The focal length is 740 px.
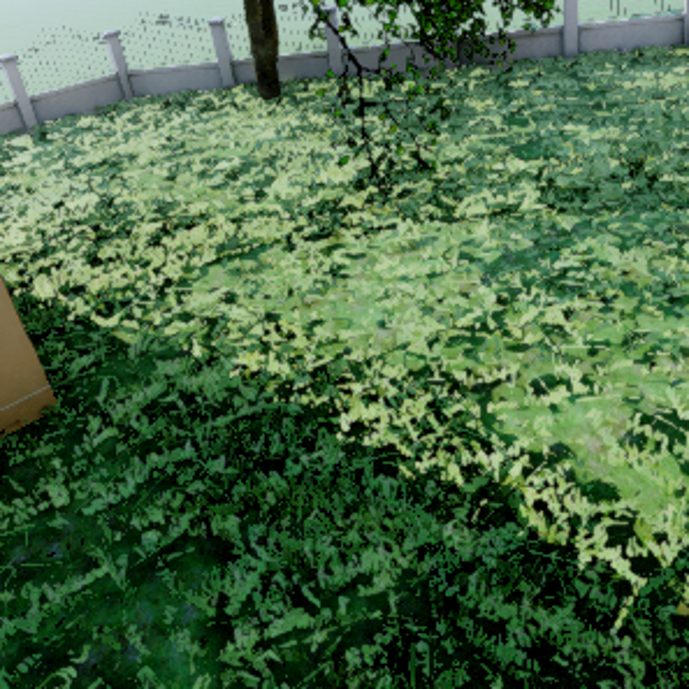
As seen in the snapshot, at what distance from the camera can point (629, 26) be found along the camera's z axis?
72.8ft

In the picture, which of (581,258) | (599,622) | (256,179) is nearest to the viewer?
(599,622)

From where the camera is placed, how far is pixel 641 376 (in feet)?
30.1

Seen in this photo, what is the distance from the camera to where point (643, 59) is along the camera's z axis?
2191 cm

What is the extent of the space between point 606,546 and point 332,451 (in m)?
3.22

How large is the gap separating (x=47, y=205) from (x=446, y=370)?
38.2 ft

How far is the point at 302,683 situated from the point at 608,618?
279 centimetres

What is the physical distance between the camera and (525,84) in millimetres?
20934

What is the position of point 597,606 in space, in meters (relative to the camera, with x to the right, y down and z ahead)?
(2.23, 2.28, 6.48)

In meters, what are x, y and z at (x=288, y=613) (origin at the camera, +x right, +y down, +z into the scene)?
(-0.48, 2.41, 6.89)

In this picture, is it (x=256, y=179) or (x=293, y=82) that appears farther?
(x=293, y=82)

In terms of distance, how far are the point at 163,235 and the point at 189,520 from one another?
27.1ft

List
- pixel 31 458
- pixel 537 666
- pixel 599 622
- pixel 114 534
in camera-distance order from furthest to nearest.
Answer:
pixel 31 458 > pixel 114 534 > pixel 599 622 > pixel 537 666

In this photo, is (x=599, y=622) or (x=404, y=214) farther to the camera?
(x=404, y=214)

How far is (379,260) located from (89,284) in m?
5.22

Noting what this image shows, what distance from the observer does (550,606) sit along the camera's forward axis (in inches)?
273

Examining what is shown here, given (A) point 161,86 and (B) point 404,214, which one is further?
(A) point 161,86

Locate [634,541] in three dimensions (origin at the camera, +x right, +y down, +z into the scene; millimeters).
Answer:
(2744, 1841, 6917)

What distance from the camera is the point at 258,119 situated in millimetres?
21415

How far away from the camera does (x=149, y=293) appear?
13029mm

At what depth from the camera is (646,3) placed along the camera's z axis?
30164 mm

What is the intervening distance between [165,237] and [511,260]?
6.87 metres

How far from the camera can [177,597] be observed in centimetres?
754
